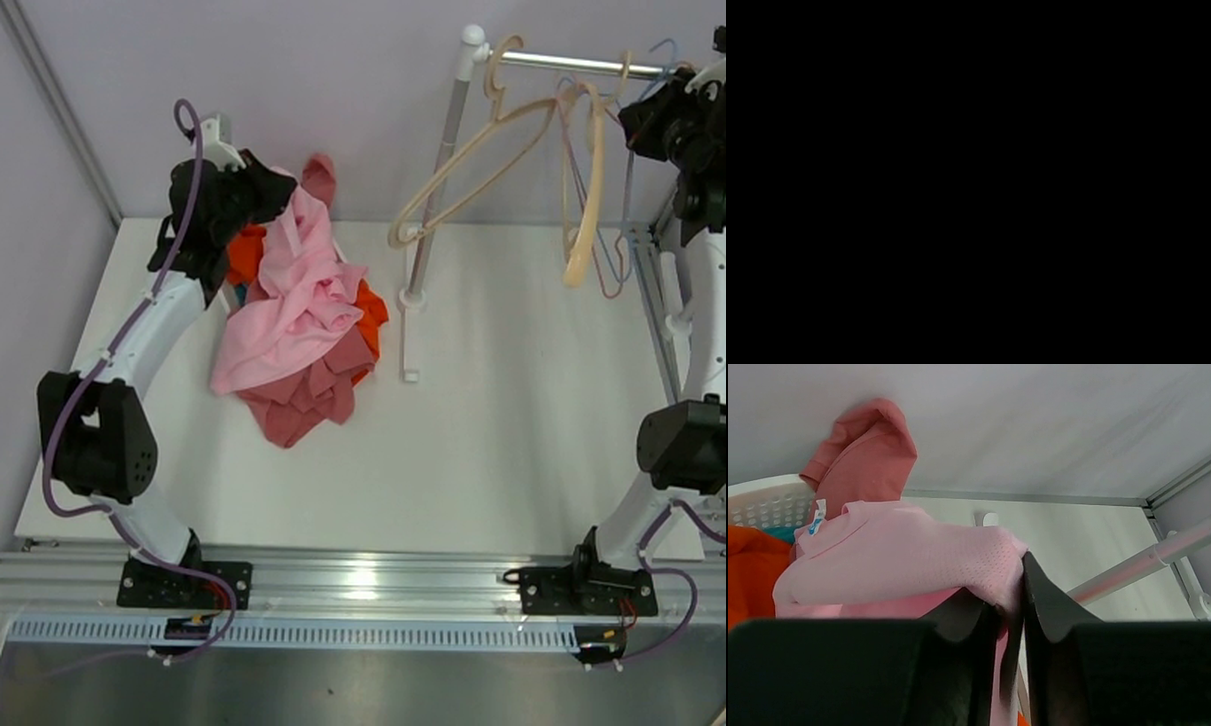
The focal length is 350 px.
### Looking at the gripper, is the white basket @ x=763, y=502 off to its left or its right? Answer in a sentence.
The white basket @ x=763, y=502 is positioned to the gripper's left.

### How far is the white basket @ x=763, y=502 beyond where the jaws currently end, along the gripper axis in cm? Answer in a sentence.
Counting only the direction the gripper points, the white basket @ x=763, y=502 is ahead of the jaw tips by 15.5 cm.

